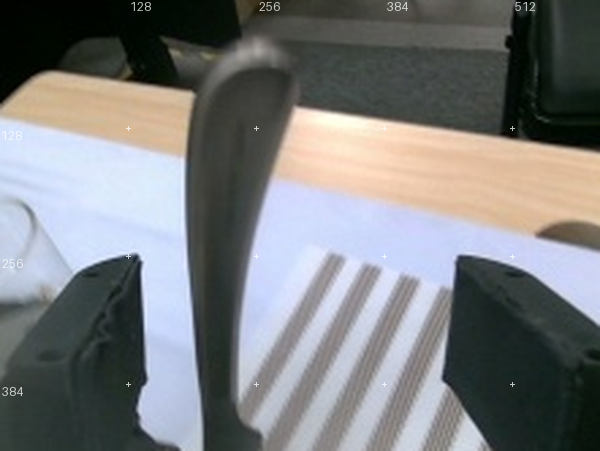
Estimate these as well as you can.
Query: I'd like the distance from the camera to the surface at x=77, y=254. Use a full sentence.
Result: In camera coordinates, the surface at x=77, y=254 has a depth of 39.6 cm.
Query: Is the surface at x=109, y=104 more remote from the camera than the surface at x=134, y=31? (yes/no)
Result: no
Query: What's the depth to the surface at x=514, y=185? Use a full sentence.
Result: The estimated depth of the surface at x=514, y=185 from the camera is 38.9 cm.
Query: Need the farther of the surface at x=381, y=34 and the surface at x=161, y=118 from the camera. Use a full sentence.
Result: In this photo, of the surface at x=381, y=34 and the surface at x=161, y=118, the more distant one is the surface at x=381, y=34.
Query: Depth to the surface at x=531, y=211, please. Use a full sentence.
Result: The camera sees the surface at x=531, y=211 at a depth of 37.3 cm.
